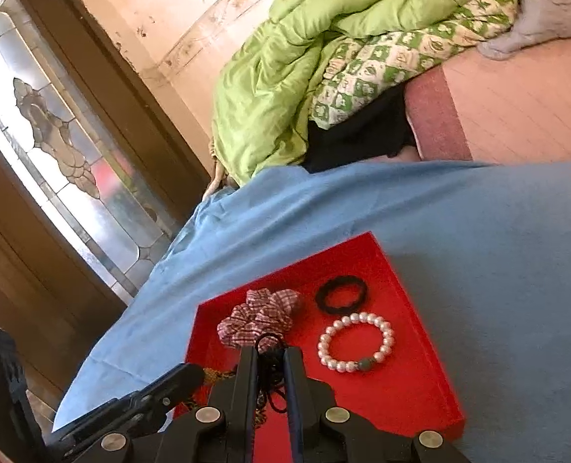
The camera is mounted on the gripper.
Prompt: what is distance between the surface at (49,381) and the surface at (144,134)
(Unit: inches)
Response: 37.0

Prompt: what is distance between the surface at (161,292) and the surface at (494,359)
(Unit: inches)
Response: 20.4

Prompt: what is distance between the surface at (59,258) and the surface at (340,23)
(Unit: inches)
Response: 38.8

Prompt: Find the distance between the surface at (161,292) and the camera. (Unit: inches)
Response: 20.3

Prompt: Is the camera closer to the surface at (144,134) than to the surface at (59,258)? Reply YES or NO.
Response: NO.

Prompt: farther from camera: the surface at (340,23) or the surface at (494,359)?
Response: surface at (340,23)

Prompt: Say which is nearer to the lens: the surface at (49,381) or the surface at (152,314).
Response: surface at (152,314)

